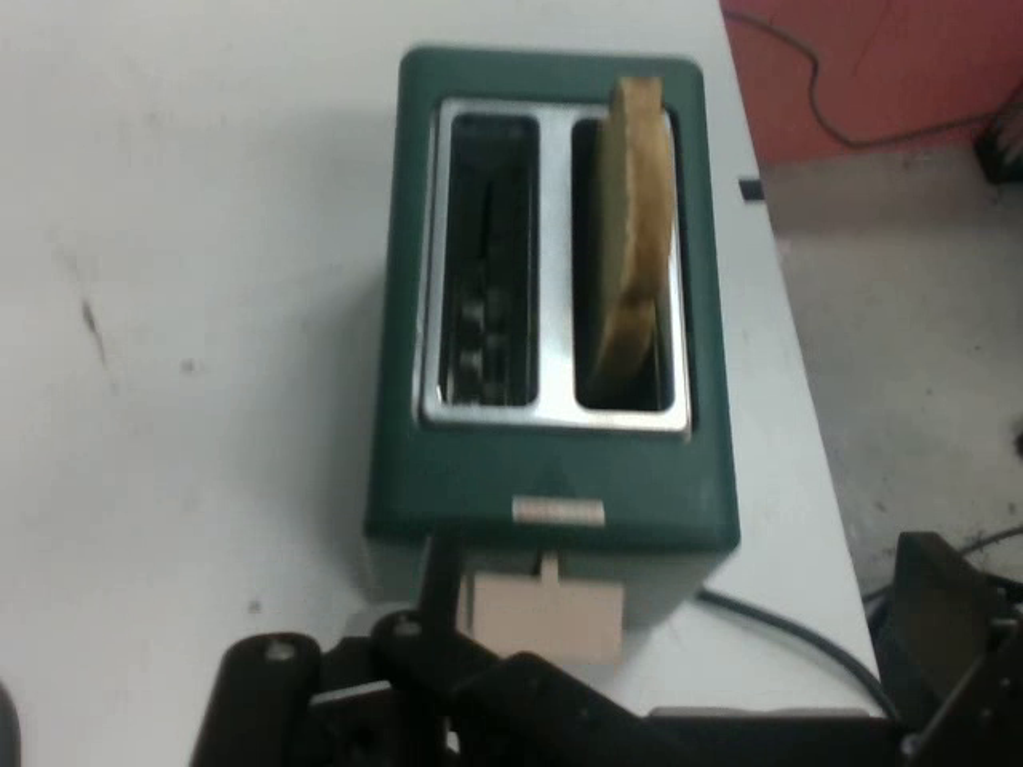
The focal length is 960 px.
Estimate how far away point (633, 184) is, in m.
0.316
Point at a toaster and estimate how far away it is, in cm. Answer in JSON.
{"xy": [552, 464], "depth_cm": 32.4}
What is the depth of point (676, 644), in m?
0.466
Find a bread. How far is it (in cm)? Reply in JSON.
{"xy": [636, 224], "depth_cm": 31.1}
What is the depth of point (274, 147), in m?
0.577
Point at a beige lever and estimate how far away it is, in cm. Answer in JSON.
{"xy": [545, 615], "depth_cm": 32.1}
